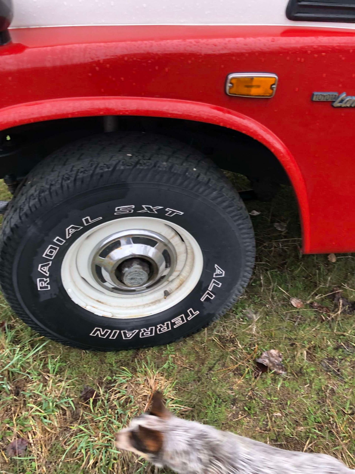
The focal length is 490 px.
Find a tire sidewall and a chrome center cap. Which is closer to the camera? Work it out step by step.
Tire sidewall: pixel (107, 209), depth ~ 131.4 cm
Chrome center cap: pixel (133, 261), depth ~ 148.3 cm
Comparison: 131.4 < 148.3
Answer: tire sidewall
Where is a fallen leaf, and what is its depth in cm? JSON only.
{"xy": [272, 361], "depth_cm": 161.4}
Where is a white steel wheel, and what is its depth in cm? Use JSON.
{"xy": [132, 267], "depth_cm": 147.7}
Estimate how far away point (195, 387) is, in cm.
154.6
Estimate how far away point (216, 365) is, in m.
1.604
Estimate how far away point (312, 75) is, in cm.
117.4
